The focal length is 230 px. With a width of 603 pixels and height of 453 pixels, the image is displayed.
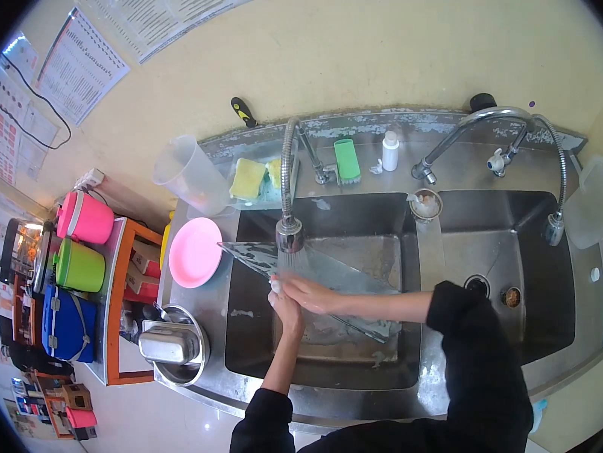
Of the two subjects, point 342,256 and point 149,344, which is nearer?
point 149,344

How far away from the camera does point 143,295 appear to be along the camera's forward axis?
1.15 meters

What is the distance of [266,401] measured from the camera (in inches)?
12.72

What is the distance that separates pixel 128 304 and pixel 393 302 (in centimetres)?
212.2

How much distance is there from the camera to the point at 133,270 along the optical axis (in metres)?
1.16

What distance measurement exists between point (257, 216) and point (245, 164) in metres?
0.16

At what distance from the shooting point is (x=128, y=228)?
2.962ft

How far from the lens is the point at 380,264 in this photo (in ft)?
2.56

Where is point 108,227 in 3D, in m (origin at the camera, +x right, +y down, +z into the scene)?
(-1.018, 0.003, 0.907)

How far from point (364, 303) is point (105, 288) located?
111.1 cm

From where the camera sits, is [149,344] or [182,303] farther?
[182,303]

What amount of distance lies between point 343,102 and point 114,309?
118.8cm

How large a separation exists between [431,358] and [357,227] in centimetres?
53.5

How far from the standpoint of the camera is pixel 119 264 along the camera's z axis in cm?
83.1

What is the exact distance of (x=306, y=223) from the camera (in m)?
0.89

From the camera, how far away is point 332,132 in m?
0.57

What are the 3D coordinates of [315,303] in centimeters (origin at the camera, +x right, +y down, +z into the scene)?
(2.3, 12.7, 36.7)

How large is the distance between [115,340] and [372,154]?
50.47 inches

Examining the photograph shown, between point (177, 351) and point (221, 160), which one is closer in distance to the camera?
point (177, 351)

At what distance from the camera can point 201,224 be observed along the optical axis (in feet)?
2.03

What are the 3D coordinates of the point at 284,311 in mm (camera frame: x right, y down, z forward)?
(-31, 152, 398)
